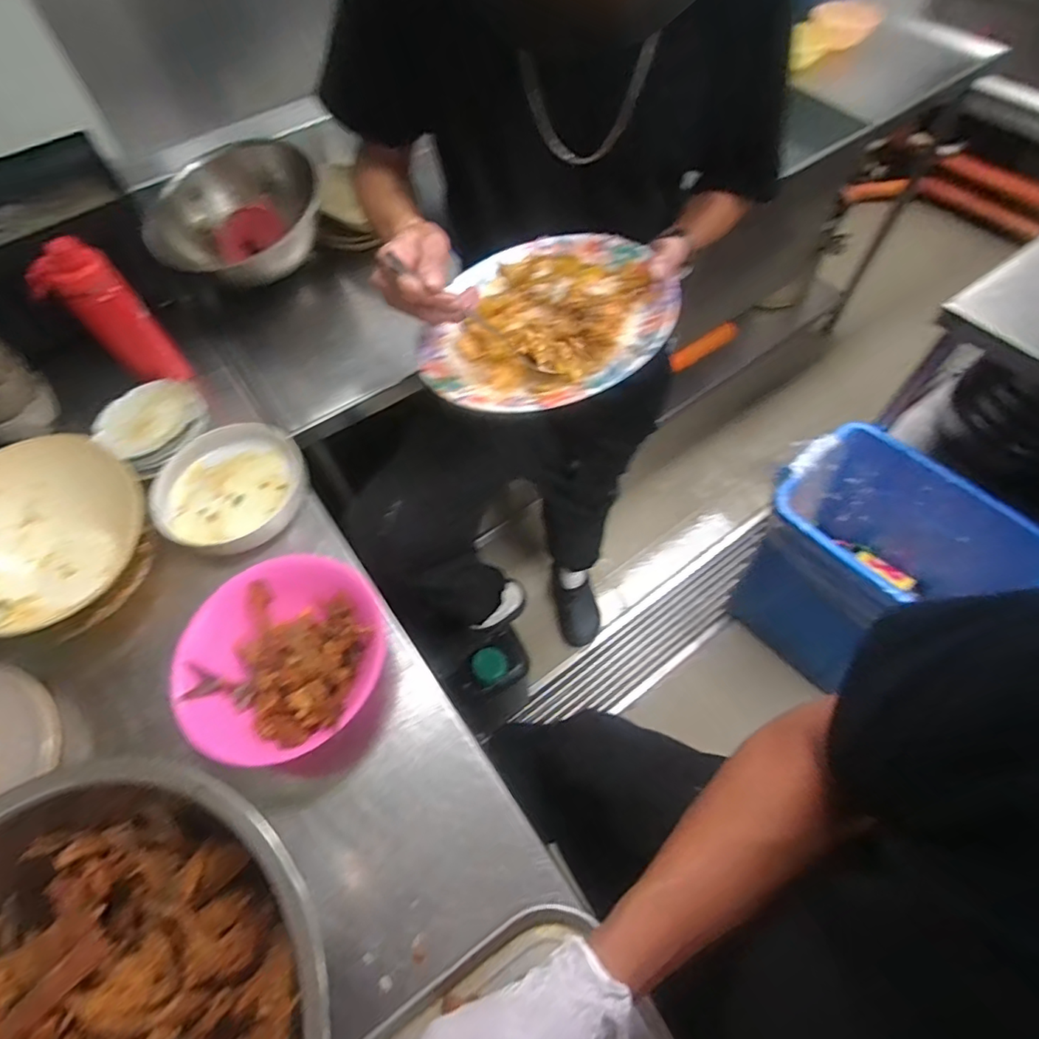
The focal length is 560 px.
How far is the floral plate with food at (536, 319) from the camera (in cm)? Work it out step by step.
Edges: (417, 360), (681, 287)
True size ≈ 26.8 cm
Apparent size = sqrt((681 - 417)^2 + (360 - 287)^2) = 274 px
Distance from the camera = focal length * true size / apparent size = 560 * 26.8 / 274 = 54.8 cm
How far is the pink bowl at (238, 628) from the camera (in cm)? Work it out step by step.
Edges: (170, 663), (385, 663)
True size ≈ 23.7 cm
Apparent size = 385 - 170 = 215 px
Distance from the camera = focal length * true size / apparent size = 560 * 23.7 / 215 = 61.7 cm
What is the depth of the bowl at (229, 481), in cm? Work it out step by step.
Edges: (149, 490), (307, 489)
True size ≈ 21.5 cm
Apparent size = sqrt((307 - 149)^2 + (490 - 489)^2) = 158 px
Distance from the camera = focal length * true size / apparent size = 560 * 21.5 / 158 = 76.2 cm
